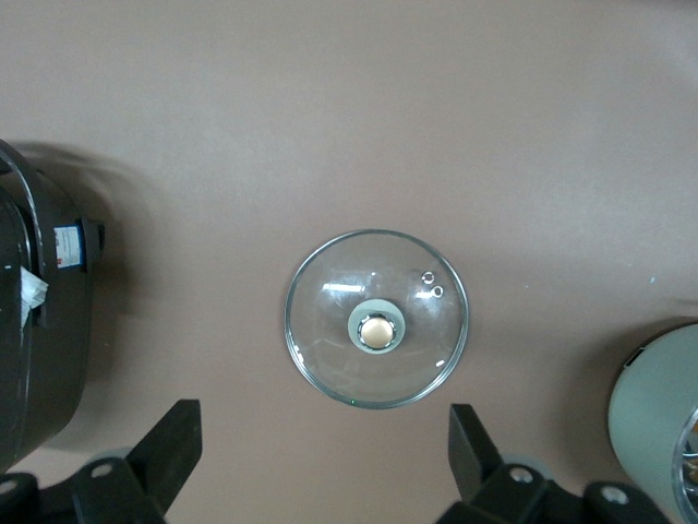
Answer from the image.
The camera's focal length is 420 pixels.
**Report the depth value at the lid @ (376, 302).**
The depth is 52.6 centimeters.

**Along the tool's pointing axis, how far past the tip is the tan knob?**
That'd be 33.1 centimeters.

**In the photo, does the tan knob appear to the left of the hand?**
No

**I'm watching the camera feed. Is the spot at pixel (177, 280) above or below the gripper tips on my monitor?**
In the picture, the spot at pixel (177, 280) is above the gripper tips.

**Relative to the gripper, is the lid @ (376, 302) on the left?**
No

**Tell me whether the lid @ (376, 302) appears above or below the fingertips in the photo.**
The lid @ (376, 302) appears above the fingertips in the photo.

